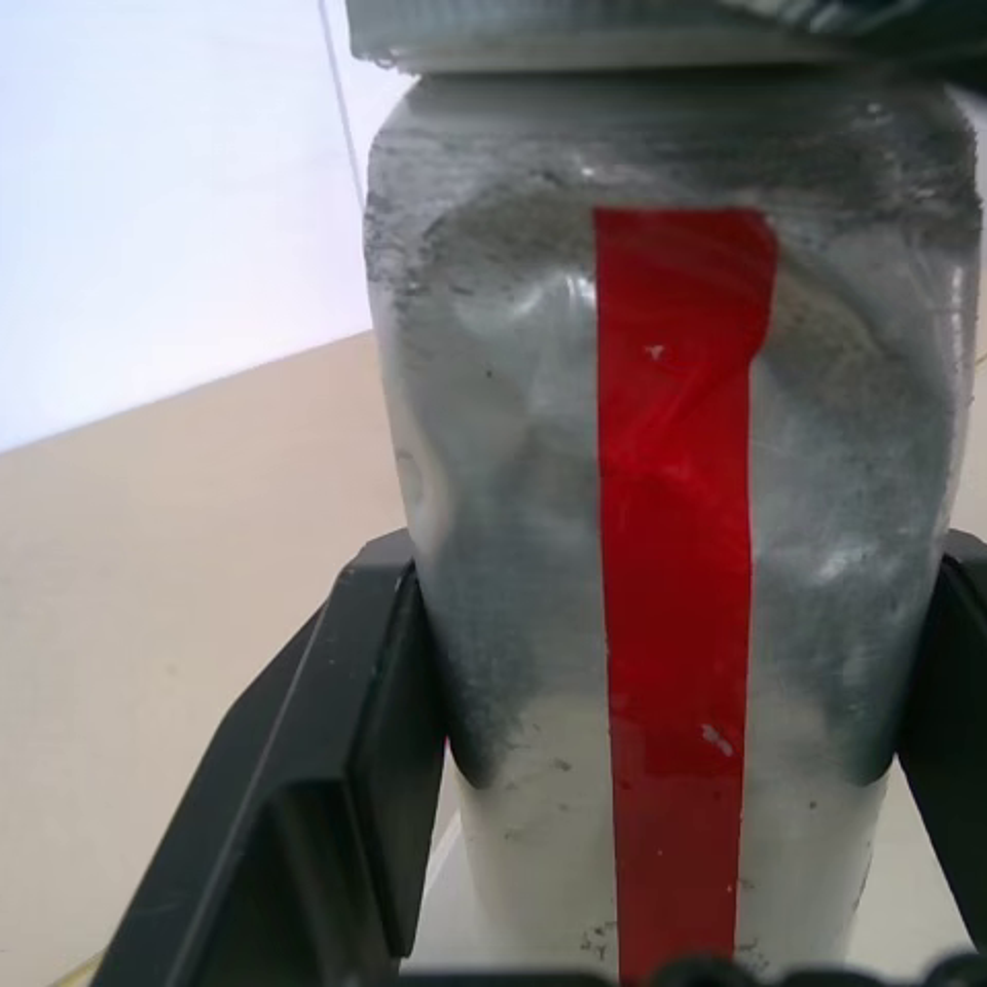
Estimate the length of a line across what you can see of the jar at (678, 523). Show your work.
Actual span ≈ 4.6 cm
Edges: (409, 531), (945, 517)
Span in pixels = √((945 - 409)² + (531 - 517)²) = 536 px
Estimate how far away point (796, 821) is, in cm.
7.8
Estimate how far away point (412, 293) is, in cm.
6.2
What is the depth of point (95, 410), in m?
0.552
